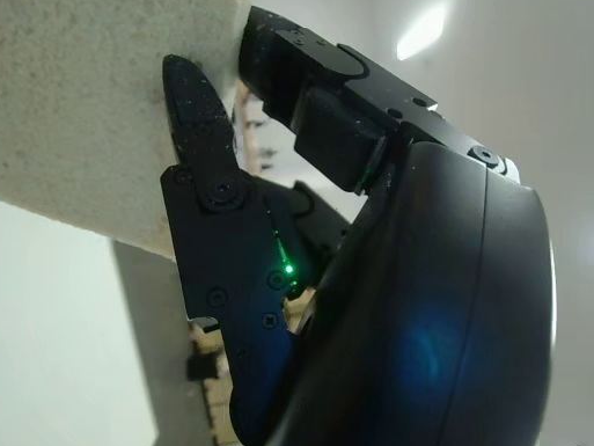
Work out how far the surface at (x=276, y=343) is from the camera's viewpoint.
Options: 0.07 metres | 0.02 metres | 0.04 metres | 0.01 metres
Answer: 0.07 metres
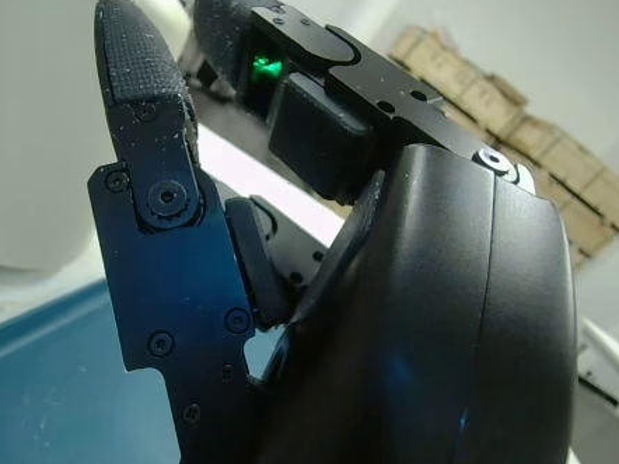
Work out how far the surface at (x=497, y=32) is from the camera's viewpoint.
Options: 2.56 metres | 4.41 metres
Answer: 2.56 metres
